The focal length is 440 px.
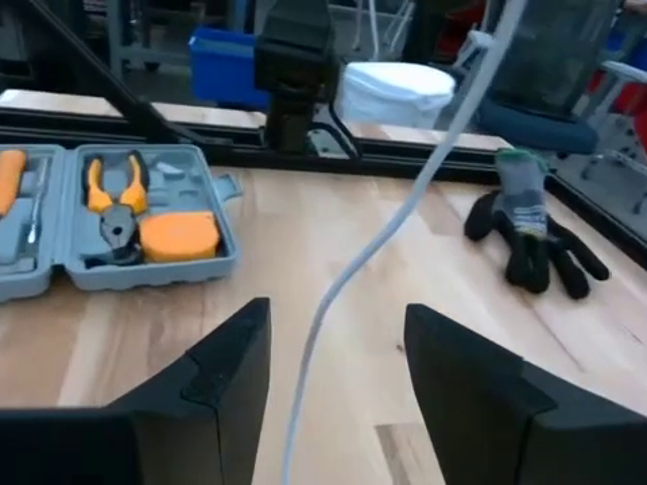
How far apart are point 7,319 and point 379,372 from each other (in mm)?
240

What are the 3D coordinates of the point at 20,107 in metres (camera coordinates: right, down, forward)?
(-0.362, -0.162, 0.499)

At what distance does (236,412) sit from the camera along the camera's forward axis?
6.9 cm

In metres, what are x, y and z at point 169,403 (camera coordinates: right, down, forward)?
(-0.021, 0.022, 0.057)

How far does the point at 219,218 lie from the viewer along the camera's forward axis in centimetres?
35.8

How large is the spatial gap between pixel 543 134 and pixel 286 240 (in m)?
1.740

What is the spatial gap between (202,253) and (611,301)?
36.8 centimetres

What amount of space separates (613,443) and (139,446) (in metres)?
0.048

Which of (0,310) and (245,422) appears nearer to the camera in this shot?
(245,422)

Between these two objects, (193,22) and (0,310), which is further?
(193,22)

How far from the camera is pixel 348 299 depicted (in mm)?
342

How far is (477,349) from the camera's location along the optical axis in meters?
0.080

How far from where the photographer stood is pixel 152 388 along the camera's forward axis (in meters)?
0.061

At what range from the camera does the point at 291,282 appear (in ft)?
1.132

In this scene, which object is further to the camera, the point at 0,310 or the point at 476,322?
the point at 476,322

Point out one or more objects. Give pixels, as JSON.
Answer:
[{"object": "loose cord strand", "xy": [376, 241]}]

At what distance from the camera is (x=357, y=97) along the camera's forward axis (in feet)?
5.047

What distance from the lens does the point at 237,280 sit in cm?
33.4
